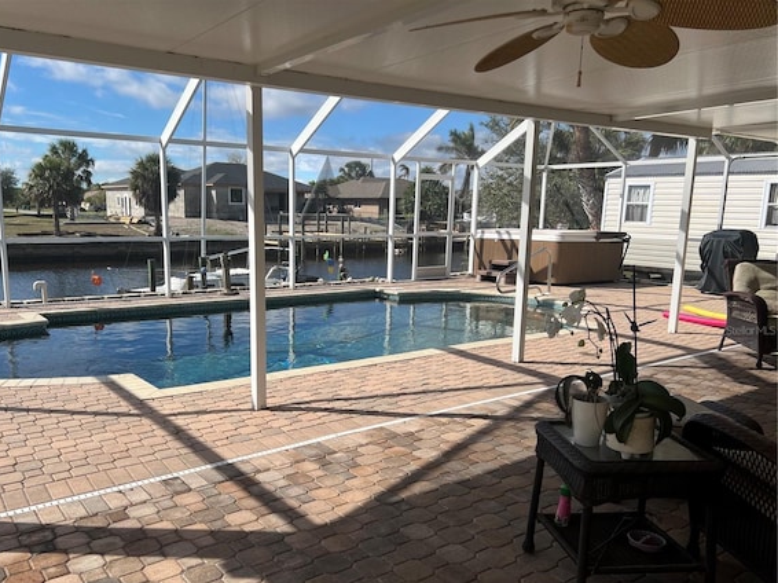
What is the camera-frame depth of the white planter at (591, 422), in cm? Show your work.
Edge pixels: (588, 400), (588, 448)
Real size across the line of sight ≈ 19.7 cm
Apparent size = 448 - 400 = 48 px
Focal length ≈ 600 px
Depth = focal length · real size / apparent size = 600 · 19.7 / 48 = 246.2 cm
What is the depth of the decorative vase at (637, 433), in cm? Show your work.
Edge pixels: (604, 436), (656, 436)
Real size across the line of sight ≈ 19.5 cm
Apparent size = 656 - 604 = 52 px
Depth = focal length · real size / apparent size = 600 · 19.5 / 52 = 225.0 cm
